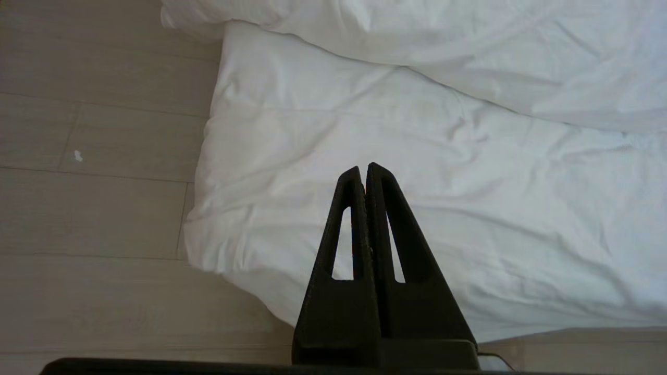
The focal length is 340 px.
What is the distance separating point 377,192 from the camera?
10.5cm

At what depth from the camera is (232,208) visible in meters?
0.321

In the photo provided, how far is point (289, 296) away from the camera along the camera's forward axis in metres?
0.391

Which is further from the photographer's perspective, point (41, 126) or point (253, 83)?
point (41, 126)

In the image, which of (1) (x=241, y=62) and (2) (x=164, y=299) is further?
(2) (x=164, y=299)

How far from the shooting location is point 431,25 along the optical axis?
1.070 feet

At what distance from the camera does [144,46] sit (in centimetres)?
96.1

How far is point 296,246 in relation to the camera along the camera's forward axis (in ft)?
1.069

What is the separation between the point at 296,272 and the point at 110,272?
0.636m

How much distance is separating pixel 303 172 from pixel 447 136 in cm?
16.9

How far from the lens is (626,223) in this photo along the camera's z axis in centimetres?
39.9

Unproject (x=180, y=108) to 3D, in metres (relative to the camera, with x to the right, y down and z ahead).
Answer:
(-0.423, -0.230, 0.925)

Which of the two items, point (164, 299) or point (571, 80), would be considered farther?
point (164, 299)

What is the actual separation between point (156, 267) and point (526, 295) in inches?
29.40

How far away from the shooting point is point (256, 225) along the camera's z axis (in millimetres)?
319

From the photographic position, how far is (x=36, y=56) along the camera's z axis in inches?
34.61

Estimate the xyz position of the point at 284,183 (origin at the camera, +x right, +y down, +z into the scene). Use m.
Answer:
(-0.048, -0.008, 0.321)

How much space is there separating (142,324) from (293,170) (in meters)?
0.641

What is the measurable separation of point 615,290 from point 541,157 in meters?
0.179

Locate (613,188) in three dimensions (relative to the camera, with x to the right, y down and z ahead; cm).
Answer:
(33.6, -0.5, 40.9)

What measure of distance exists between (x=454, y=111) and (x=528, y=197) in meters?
0.128
